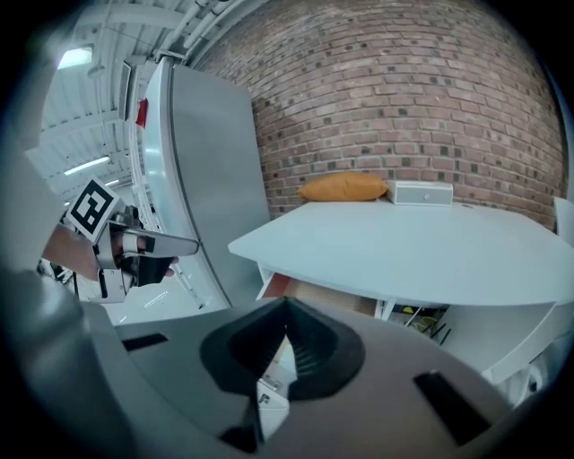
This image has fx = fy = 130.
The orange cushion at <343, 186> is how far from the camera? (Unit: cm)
51.8 centimeters
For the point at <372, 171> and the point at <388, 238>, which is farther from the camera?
the point at <372, 171>
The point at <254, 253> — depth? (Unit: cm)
27.1 centimeters
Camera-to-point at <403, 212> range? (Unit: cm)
36.3 centimeters
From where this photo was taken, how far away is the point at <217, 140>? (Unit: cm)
52.7 centimeters
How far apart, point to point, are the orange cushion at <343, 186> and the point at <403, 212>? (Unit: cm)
24.4 centimeters
